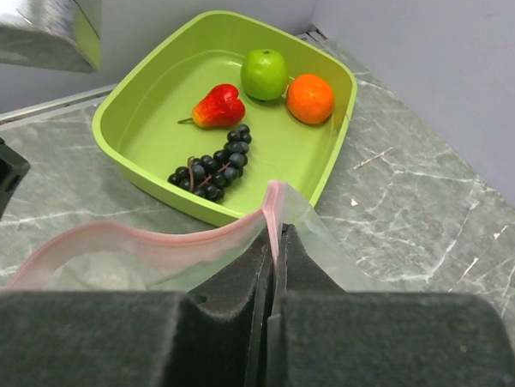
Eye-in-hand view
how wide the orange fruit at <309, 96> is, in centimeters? That'd be about 8.1 cm.
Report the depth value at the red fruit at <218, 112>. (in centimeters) 52.8 cm.
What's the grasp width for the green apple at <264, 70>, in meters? Roughly 0.073 m.
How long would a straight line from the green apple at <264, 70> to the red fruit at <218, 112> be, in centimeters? About 10.2 cm.
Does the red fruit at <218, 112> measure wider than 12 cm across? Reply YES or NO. NO
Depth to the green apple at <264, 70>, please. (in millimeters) Looks like 567 mm.
